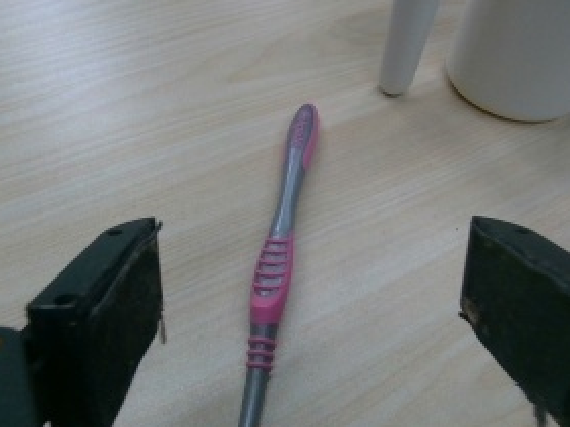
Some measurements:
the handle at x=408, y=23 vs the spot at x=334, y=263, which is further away handle at x=408, y=23
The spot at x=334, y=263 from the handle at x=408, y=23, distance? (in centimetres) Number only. 11.1
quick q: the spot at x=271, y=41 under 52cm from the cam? yes
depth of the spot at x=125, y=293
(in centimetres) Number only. 7.8
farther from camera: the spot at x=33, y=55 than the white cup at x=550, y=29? yes
